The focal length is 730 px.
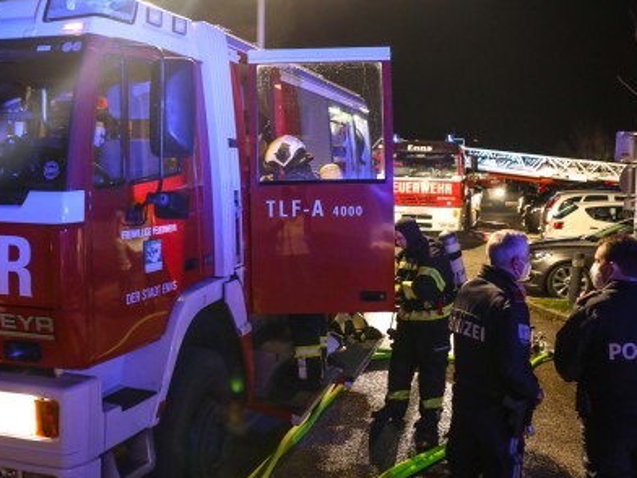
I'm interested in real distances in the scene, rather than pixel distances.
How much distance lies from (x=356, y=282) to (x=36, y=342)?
2.39 metres

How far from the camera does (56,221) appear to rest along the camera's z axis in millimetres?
2830

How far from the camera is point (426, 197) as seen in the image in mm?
17845

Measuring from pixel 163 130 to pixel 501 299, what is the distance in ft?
5.79

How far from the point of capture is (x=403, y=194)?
17881 mm

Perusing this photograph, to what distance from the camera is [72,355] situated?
2934 mm

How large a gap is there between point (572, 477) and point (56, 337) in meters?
3.67

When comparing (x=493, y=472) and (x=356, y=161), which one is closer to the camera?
(x=493, y=472)

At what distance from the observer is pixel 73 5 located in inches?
125

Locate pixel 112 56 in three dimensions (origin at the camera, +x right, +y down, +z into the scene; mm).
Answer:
(-931, -830, 3215)

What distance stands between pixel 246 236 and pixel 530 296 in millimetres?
7778

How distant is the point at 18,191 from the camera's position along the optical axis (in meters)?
2.99

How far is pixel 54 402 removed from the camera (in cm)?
285

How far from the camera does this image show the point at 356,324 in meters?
7.33

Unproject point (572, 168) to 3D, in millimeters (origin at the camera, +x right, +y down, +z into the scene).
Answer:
(9409, -2660, 28257)

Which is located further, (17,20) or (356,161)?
(356,161)

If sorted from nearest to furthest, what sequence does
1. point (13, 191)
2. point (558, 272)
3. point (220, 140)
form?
point (13, 191)
point (220, 140)
point (558, 272)

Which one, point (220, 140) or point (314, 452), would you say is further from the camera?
point (314, 452)

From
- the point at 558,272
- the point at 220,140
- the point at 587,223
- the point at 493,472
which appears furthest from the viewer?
the point at 587,223

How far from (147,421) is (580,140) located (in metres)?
53.1

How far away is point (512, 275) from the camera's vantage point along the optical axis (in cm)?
371

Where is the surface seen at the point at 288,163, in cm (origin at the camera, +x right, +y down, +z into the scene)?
(-20, -51, 487)

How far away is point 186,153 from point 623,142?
803cm
